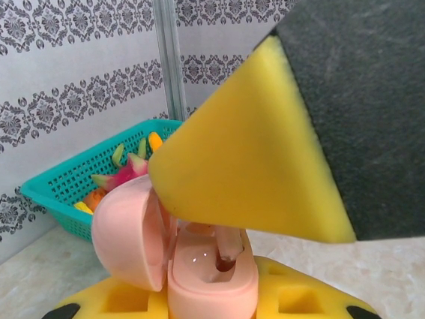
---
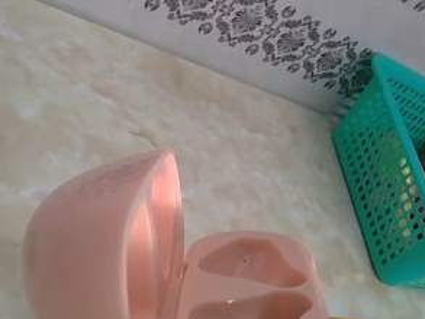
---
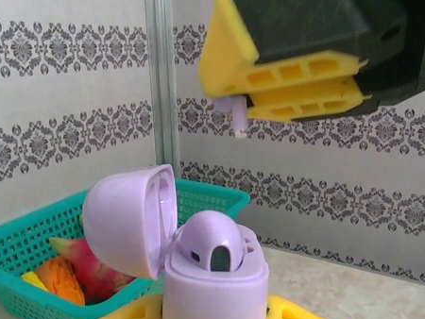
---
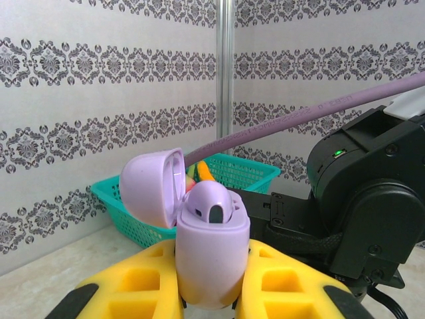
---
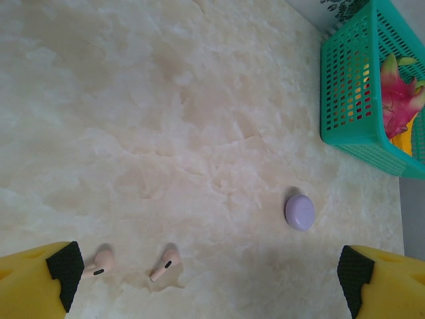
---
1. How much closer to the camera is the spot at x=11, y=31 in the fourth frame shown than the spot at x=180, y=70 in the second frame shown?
17.1cm
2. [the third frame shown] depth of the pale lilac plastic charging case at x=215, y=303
6.3cm
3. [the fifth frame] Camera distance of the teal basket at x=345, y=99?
39.6cm
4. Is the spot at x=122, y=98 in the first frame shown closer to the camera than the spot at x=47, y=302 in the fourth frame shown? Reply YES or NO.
NO
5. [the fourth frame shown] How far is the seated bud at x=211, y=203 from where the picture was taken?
6.7cm
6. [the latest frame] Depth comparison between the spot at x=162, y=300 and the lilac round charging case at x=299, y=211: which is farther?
the lilac round charging case at x=299, y=211
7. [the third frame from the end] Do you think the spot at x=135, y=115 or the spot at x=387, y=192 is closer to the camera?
the spot at x=387, y=192
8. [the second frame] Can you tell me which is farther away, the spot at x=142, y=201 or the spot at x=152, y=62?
the spot at x=152, y=62
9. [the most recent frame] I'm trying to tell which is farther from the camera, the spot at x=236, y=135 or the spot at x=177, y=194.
the spot at x=236, y=135
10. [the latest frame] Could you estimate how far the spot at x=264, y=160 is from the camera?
34.9cm
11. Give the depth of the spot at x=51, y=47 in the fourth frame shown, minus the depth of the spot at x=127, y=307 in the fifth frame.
21.1cm
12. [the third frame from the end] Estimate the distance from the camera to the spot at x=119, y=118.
68.4cm
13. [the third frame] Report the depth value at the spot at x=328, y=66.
13.5cm
